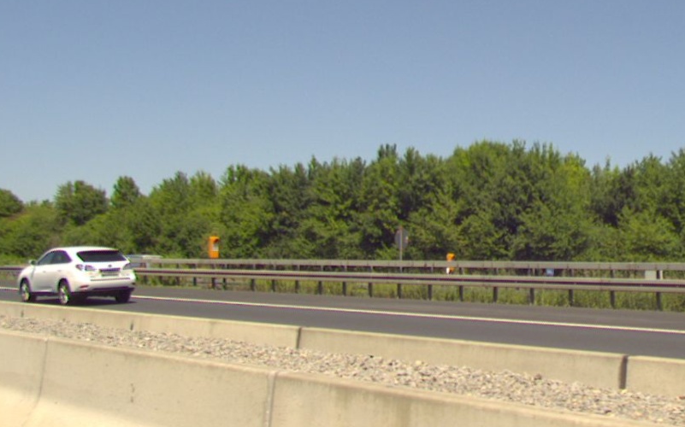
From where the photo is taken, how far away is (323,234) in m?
80.7

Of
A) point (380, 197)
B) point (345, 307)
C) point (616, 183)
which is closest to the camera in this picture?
point (345, 307)

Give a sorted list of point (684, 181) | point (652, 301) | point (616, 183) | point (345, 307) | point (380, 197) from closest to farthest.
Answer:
point (652, 301) → point (345, 307) → point (684, 181) → point (616, 183) → point (380, 197)

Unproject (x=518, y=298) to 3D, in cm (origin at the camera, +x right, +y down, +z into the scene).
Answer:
(521, 243, 2470)

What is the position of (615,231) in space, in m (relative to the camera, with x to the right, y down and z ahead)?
(22.86, 1.35, 68.93)

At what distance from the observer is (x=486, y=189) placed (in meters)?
73.1

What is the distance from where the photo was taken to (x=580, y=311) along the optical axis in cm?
2007

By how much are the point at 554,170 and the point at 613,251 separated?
10.6m

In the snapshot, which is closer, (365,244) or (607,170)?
(607,170)

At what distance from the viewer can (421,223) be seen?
75.2 meters

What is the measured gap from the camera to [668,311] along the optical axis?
19.5 meters

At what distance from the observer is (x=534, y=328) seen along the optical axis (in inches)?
642

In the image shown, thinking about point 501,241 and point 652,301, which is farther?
point 501,241

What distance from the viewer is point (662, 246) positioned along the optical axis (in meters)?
63.9

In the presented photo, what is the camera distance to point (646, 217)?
6299 cm

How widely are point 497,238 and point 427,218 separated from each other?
7.82 metres

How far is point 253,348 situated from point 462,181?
223ft

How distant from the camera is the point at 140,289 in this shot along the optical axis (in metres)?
24.0

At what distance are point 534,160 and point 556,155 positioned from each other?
8.94ft

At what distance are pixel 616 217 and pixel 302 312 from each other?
5125 cm

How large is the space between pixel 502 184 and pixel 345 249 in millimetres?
16526

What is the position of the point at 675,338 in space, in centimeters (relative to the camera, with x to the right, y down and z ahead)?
(562, 206, 1370)

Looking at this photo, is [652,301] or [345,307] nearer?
[652,301]
